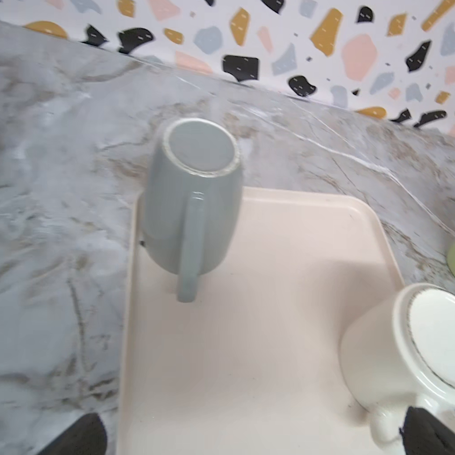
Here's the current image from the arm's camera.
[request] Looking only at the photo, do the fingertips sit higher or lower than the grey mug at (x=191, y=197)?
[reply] lower
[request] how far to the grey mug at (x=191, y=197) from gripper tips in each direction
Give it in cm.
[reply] left 4.2; up 3.2; forward 12.6
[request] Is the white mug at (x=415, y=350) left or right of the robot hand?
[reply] right
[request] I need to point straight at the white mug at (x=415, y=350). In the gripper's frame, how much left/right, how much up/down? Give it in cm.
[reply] right 10.3; down 5.1
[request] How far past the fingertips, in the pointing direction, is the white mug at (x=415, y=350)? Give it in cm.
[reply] 8.6
